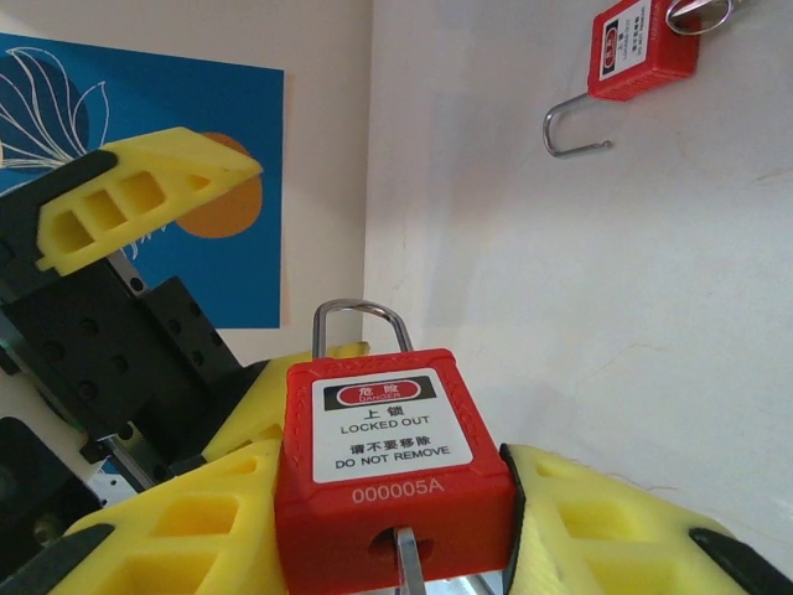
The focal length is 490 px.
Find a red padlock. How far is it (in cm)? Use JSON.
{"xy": [389, 449], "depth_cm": 8.3}
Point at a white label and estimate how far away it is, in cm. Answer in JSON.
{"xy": [381, 424], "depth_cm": 8.9}
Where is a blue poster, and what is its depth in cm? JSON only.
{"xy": [72, 98], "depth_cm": 68.9}
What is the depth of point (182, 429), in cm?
18.4
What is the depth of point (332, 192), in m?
0.799
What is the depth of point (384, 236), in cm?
66.5
